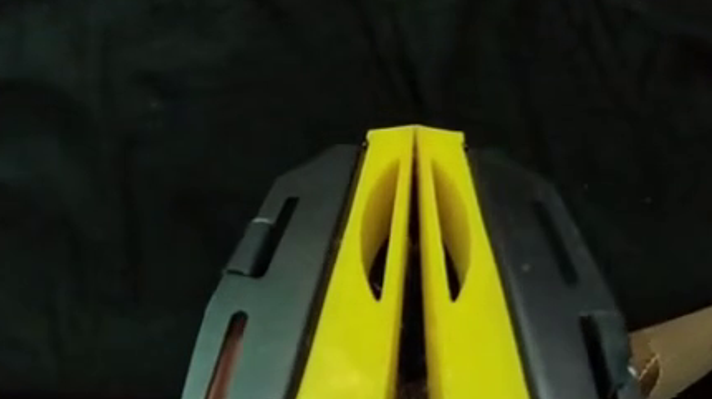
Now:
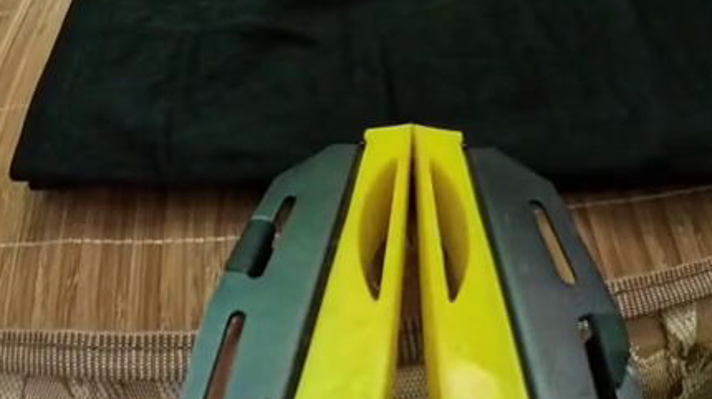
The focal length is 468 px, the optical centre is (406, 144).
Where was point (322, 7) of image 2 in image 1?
[99, 67]
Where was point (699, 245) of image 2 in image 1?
hidden
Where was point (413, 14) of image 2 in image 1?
[201, 60]
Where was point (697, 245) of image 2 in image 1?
hidden
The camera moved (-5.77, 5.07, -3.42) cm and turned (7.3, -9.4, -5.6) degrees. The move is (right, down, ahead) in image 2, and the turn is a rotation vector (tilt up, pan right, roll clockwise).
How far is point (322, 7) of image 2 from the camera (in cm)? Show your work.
Same point in image 1: (99, 67)
Lens distortion: too large to triangulate
Estimated depth ~ 23.8 cm
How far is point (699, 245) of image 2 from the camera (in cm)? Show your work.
Same point in image 1: hidden, so can't triangulate
Estimated depth ~ 20.0 cm
